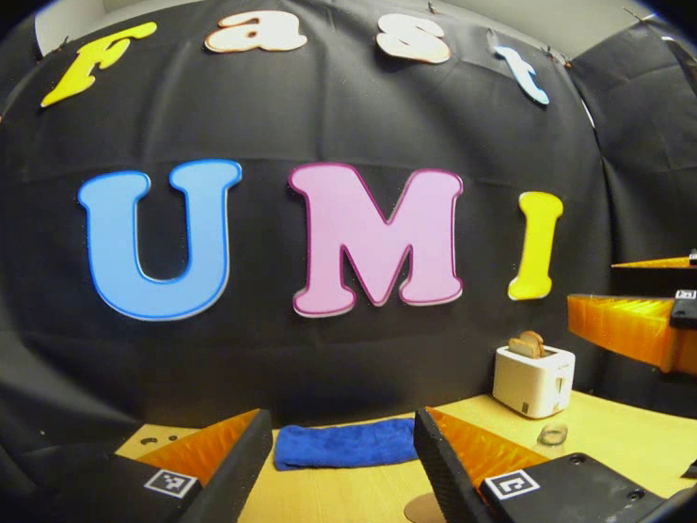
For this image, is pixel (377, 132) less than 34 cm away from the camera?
No.
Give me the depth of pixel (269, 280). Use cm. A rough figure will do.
Roughly 54 cm.
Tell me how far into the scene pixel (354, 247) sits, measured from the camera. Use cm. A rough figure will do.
Roughly 56 cm.
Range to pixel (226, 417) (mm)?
Roughly 563 mm.
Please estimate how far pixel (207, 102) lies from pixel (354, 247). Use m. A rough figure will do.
Roughly 0.45 m.
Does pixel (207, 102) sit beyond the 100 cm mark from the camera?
No.
